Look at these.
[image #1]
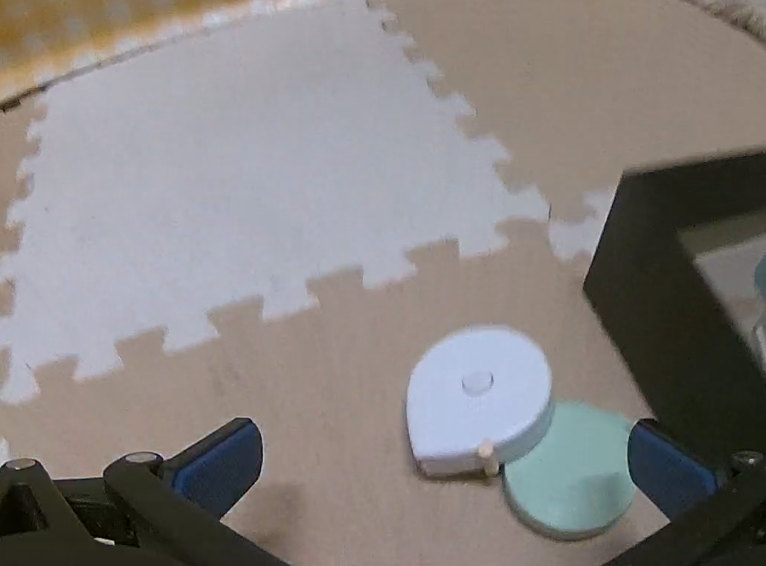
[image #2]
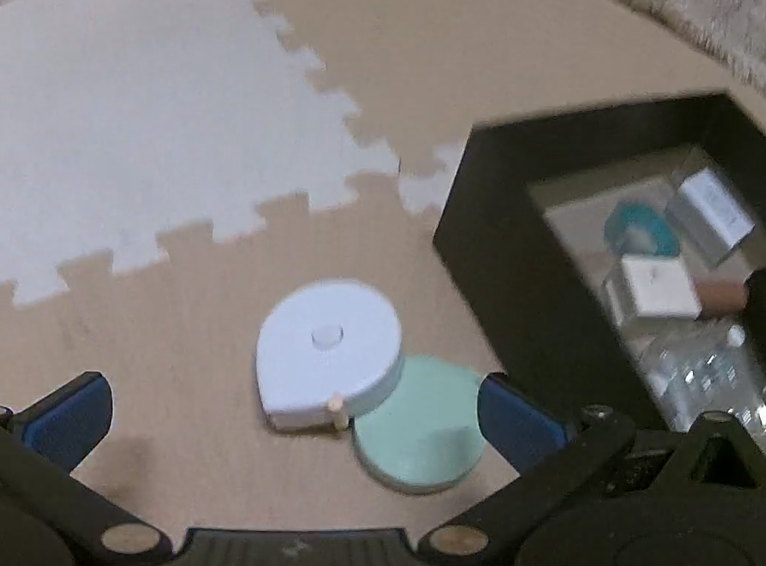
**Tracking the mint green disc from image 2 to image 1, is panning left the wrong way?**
yes

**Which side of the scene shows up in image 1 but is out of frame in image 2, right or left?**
left

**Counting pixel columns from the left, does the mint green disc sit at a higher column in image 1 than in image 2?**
yes

